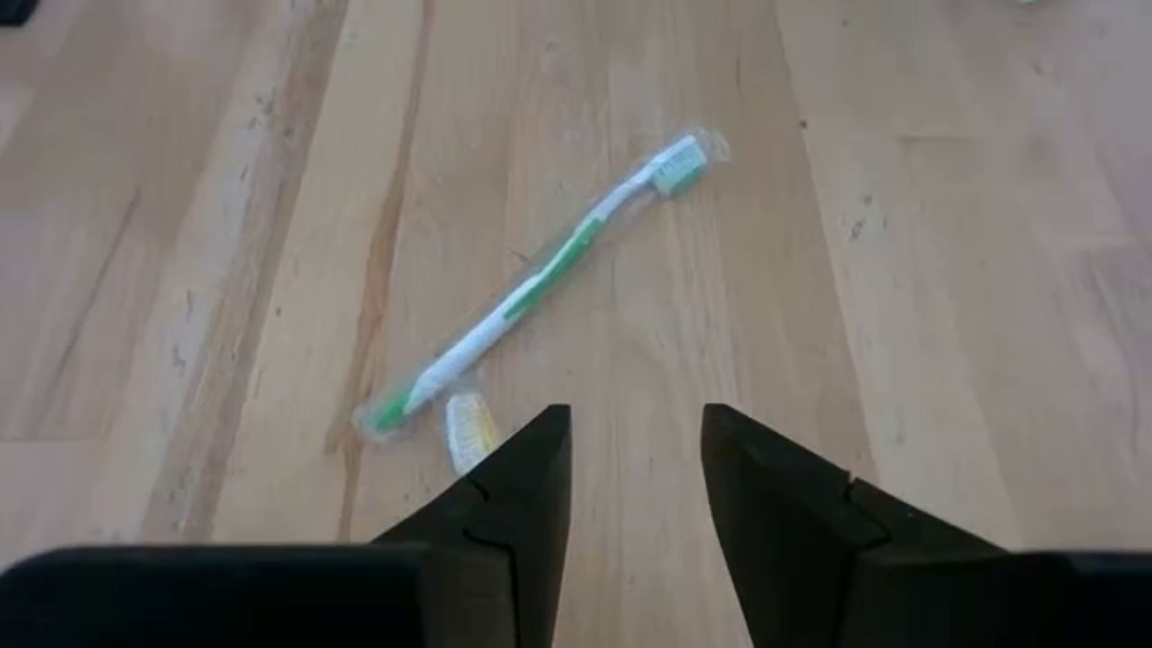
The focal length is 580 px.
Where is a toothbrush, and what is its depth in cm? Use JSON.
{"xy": [670, 171], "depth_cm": 25.7}
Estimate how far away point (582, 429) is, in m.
0.213
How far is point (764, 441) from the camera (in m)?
0.087
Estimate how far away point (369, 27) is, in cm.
30.4
